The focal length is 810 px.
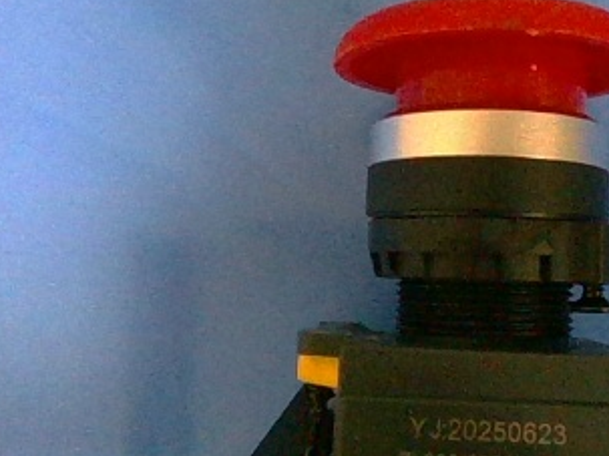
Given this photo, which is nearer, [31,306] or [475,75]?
[475,75]

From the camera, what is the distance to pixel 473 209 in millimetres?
82

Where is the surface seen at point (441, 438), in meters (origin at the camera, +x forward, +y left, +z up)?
(0.079, -0.014, -0.021)

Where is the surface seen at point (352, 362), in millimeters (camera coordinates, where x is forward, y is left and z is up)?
(82, -5, -14)

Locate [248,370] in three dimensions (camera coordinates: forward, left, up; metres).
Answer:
(0.117, 0.008, -0.020)

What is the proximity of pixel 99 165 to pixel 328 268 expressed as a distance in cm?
3.9

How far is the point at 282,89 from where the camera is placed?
123mm

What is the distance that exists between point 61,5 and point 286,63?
0.038 metres

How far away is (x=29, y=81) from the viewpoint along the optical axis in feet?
0.427

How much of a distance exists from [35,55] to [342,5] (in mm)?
49

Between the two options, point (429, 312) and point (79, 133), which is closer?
point (429, 312)

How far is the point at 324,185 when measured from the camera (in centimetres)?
11.9

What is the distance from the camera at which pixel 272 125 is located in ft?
0.403

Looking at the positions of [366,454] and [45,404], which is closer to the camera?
[366,454]

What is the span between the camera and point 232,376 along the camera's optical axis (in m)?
0.117

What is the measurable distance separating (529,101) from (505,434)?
1.35 inches

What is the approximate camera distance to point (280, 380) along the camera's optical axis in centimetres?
11.6

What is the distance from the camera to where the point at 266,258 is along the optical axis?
0.119 meters

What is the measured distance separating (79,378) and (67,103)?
0.138 feet

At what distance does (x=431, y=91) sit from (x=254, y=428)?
0.185 feet

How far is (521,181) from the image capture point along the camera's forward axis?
0.081 meters
